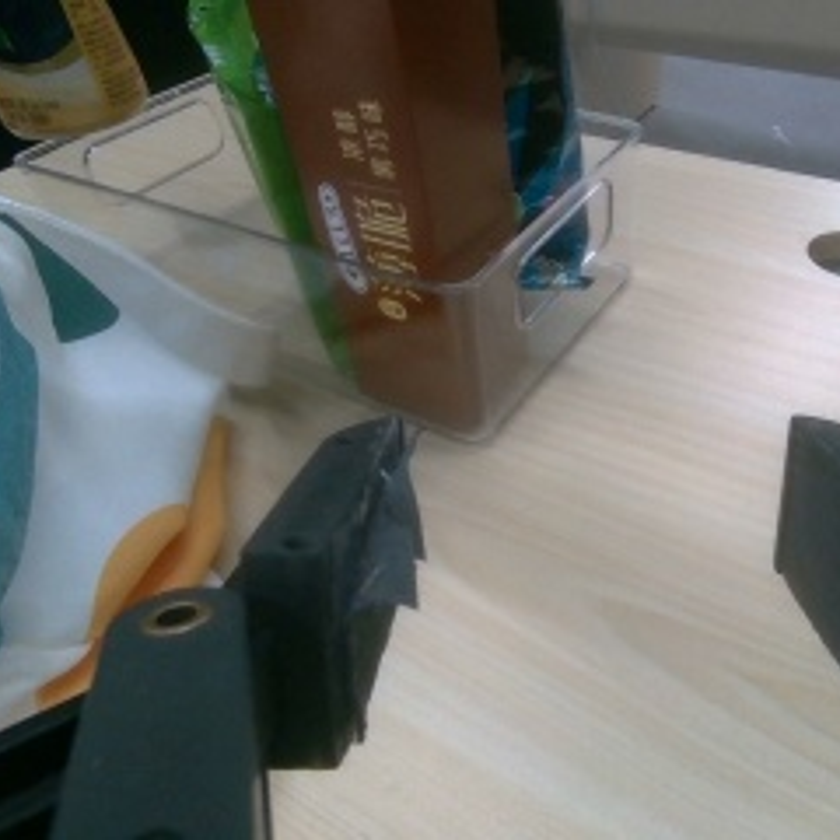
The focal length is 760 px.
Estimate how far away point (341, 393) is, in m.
0.33
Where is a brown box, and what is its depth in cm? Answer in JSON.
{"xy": [386, 78], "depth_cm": 21.3}
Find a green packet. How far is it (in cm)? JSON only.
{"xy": [243, 64], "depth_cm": 24.3}
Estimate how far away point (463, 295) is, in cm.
25.6
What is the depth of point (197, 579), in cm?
24.0
